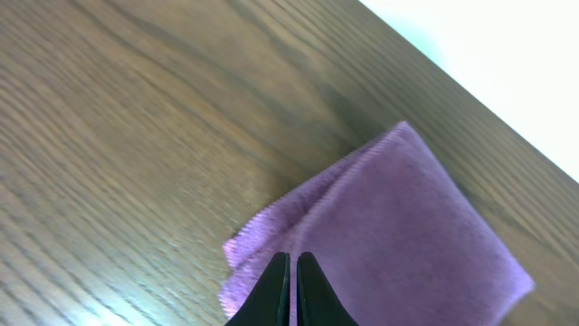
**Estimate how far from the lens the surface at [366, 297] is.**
roughly 7.4 in

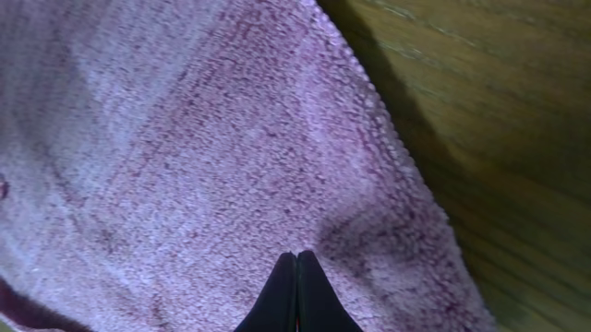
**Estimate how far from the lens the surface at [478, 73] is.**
roughly 3.2 in

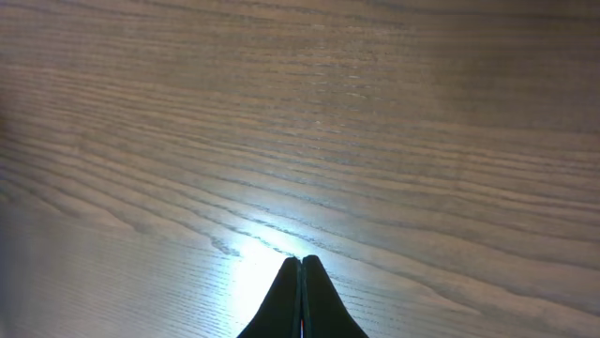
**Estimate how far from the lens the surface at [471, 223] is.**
roughly 8.1 in

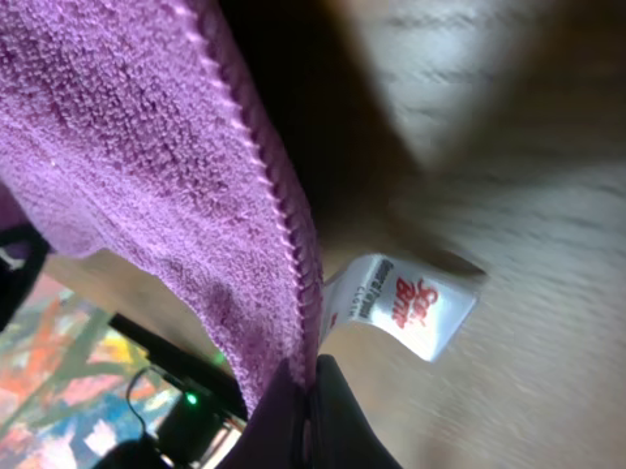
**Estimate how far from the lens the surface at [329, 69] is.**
roughly 2.4 in

